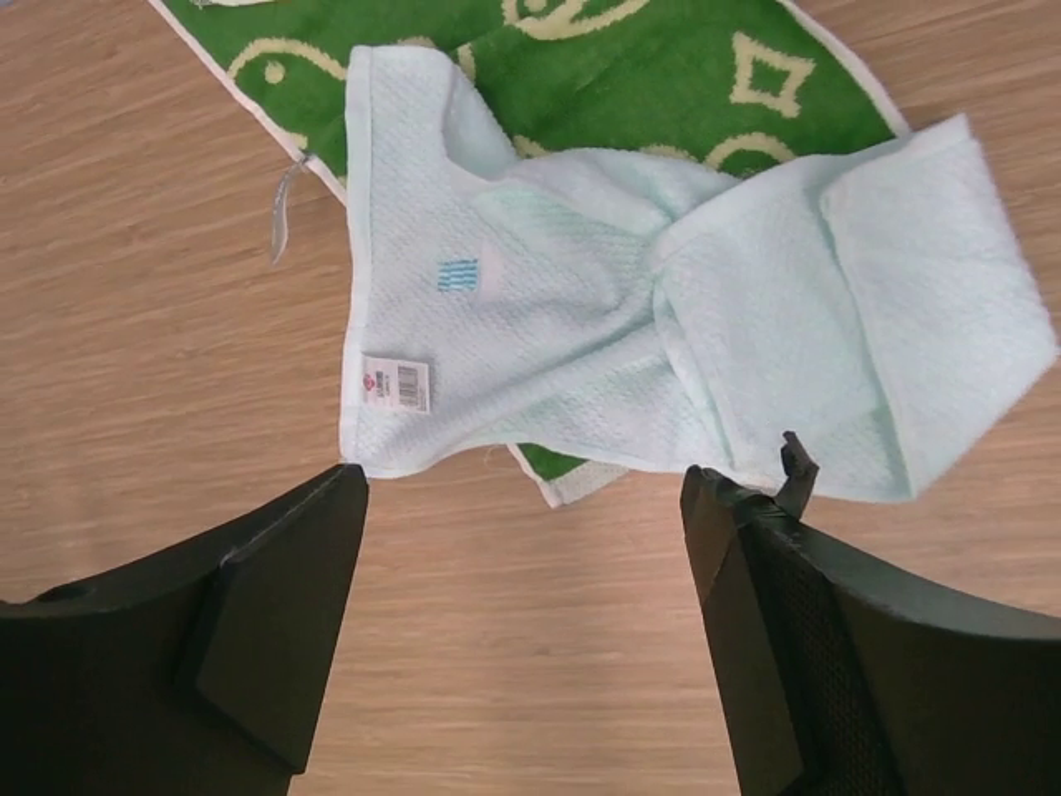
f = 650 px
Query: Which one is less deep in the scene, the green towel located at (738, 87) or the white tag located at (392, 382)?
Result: green towel
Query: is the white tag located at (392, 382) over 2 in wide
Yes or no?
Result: No.
